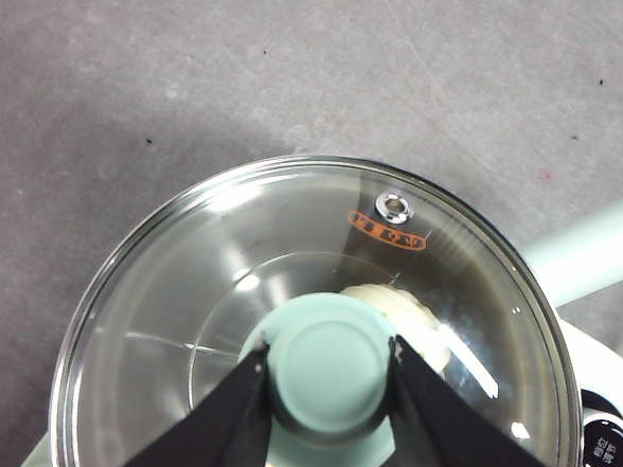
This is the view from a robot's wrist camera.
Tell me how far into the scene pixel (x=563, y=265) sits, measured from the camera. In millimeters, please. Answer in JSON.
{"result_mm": 188}

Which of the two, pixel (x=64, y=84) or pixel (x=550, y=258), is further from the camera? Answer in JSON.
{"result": "pixel (x=64, y=84)"}

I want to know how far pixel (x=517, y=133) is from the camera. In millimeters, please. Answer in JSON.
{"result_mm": 336}

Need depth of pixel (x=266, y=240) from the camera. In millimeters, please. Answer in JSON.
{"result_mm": 174}

